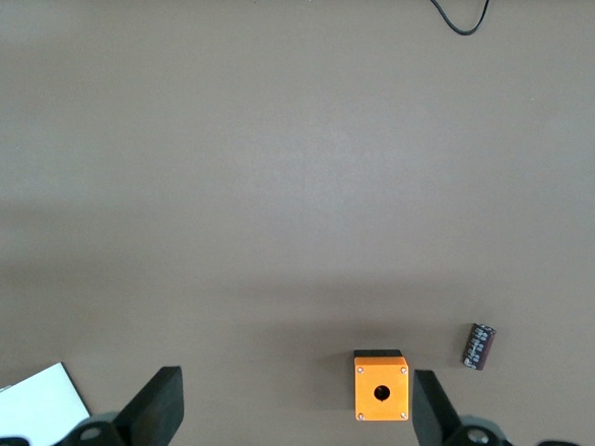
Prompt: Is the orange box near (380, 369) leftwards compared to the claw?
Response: No

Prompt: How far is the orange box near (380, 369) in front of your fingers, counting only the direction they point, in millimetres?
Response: About 365 mm.

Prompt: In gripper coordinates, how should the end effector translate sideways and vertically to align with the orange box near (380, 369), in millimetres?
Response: Right: 88 mm and down: 169 mm.

